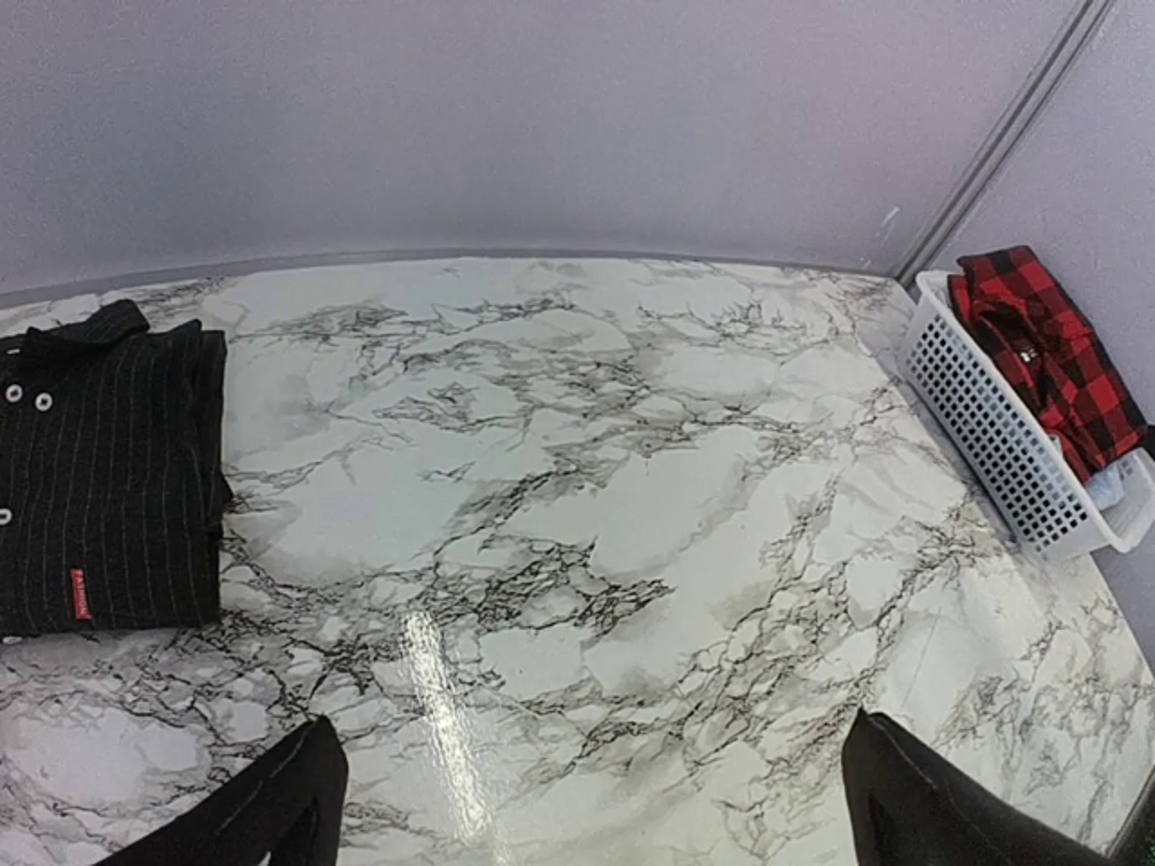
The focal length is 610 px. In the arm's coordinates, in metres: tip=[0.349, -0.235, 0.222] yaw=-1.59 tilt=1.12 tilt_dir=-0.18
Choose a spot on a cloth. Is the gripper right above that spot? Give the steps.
Cloth: pixel (114, 491)
Going straight down, the gripper lands at: (460, 816)
Offset right in the picture ≈ -0.209 m
Offset up in the picture ≈ 0.125 m
Picture right, in the arm's axes = (cos(yaw), sin(yaw)) = (cos(-1.59), sin(-1.59)) = (-0.019, -1.000)
Picture up, in the arm's axes = (-sin(yaw), cos(yaw)) = (1.000, -0.019)
Move = offset right × picture right + offset up × picture up = -0.209 × (-0.019, -1.000) + 0.125 × (1.000, -0.019) = (0.129, 0.207) m
Target = tip + move = (0.349, -0.235) + (0.129, 0.207) = (0.478, -0.028) m
Distance to move = √(0.129² + 0.207²) = 0.244 m
Lined up (within 0.02 m)? 0.244 ≥ 0.02, so no
